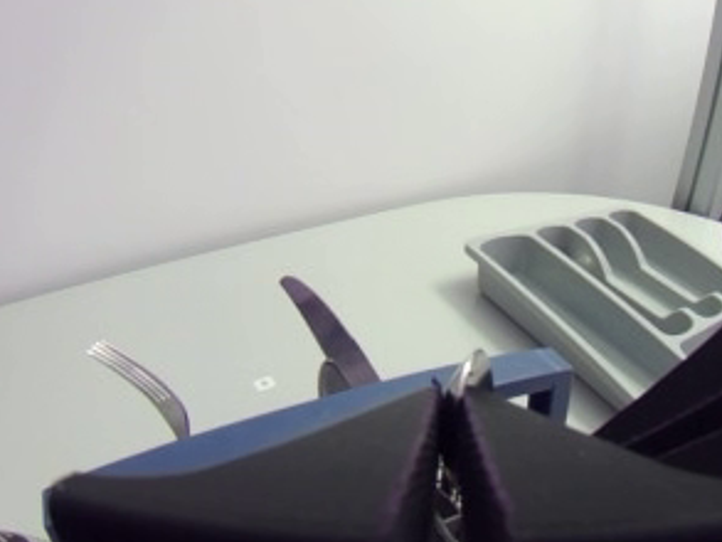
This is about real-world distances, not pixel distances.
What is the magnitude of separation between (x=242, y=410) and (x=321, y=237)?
32.2 cm

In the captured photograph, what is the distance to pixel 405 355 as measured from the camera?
0.540 metres

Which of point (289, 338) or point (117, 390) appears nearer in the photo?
point (117, 390)

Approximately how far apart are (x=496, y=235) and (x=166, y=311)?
0.383 metres

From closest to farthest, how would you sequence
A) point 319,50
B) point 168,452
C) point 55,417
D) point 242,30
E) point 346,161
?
point 168,452 < point 55,417 < point 242,30 < point 319,50 < point 346,161

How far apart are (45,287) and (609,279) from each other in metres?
0.699

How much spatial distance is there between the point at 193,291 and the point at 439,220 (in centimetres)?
36.1

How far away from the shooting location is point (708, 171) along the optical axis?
809 millimetres

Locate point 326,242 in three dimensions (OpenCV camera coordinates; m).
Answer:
(-0.046, -0.037, 0.731)

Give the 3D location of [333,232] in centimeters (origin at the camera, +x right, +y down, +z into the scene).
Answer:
(-3.7, -5.2, 75.9)

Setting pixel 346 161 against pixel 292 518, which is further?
pixel 346 161

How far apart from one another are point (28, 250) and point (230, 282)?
26.8cm

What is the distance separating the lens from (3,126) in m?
0.529

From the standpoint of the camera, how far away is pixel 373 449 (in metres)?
0.072

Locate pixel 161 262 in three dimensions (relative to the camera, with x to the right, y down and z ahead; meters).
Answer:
(-0.266, -0.010, 0.709)

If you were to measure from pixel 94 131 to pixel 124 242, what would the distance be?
0.149 m

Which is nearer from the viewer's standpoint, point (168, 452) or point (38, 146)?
point (168, 452)

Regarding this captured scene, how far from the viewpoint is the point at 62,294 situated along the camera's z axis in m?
0.621

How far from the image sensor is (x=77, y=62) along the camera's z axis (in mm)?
543

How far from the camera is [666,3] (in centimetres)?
91.9

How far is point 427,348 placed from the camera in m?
0.548

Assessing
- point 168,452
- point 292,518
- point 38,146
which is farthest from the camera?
point 38,146

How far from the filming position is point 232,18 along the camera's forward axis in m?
0.607
